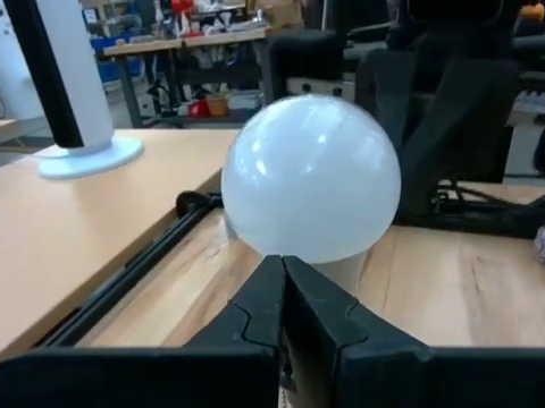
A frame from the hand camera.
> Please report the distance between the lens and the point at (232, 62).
Roughly 269.0 cm.
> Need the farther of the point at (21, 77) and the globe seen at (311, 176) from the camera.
The point at (21, 77).
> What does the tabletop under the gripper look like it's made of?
Light-coloured wood
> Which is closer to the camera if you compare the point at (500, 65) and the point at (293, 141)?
It's the point at (293, 141).
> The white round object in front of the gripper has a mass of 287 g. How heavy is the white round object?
It has a mass of 287 g.
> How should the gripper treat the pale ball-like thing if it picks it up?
Gently, without squeezing hard
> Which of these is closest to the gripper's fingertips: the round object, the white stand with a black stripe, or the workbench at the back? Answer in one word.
Round
